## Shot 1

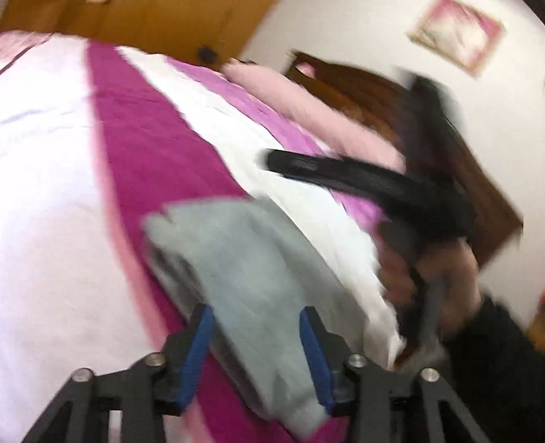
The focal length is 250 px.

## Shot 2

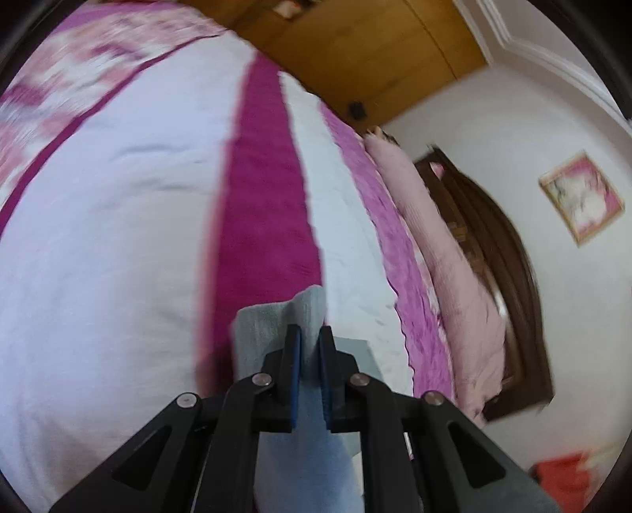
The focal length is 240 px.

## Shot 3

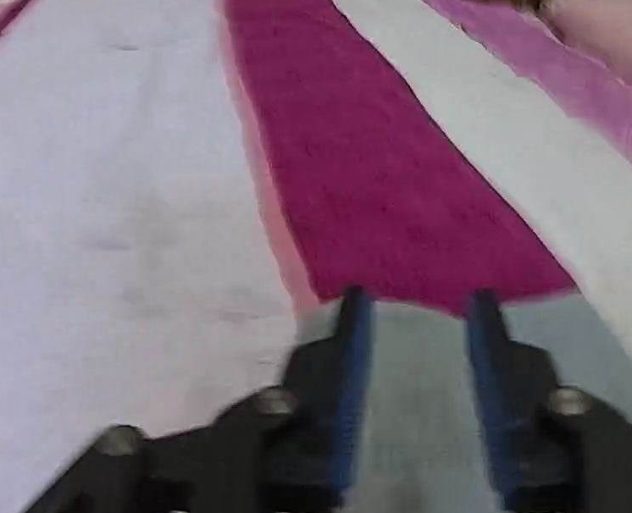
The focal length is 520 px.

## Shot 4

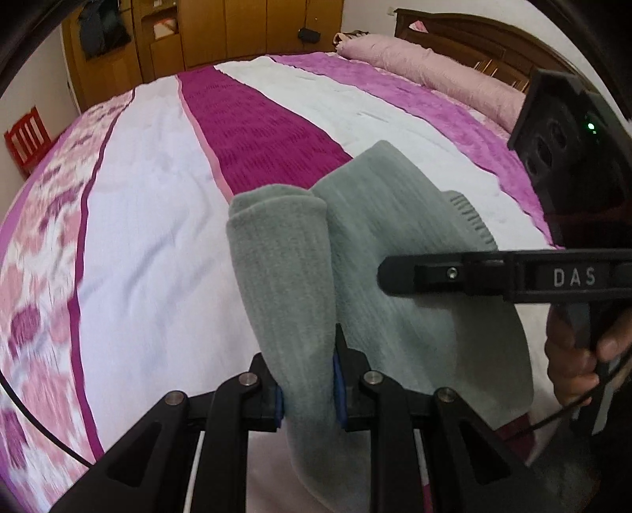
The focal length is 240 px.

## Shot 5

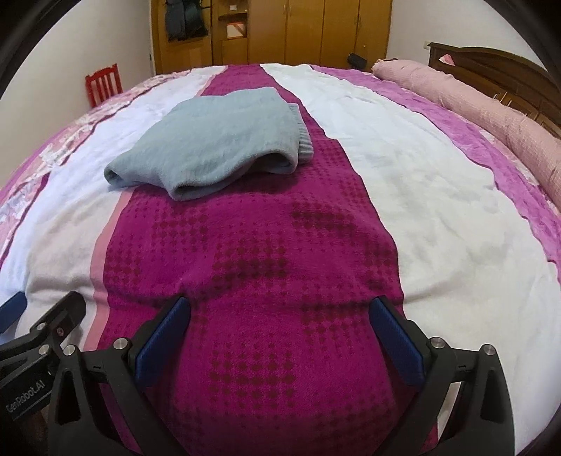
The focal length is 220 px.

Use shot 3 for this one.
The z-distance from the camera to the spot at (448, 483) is 16.8 cm.
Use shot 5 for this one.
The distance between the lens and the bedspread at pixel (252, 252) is 10.3 cm.
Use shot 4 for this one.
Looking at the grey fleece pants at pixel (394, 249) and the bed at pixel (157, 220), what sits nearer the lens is the grey fleece pants.
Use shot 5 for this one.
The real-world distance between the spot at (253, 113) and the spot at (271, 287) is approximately 14.6 cm.
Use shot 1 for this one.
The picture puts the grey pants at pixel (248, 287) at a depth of 18.8 cm.
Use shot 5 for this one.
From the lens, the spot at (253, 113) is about 16.3 cm away.
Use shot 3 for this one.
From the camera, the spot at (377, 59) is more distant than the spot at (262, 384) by 33.7 cm.
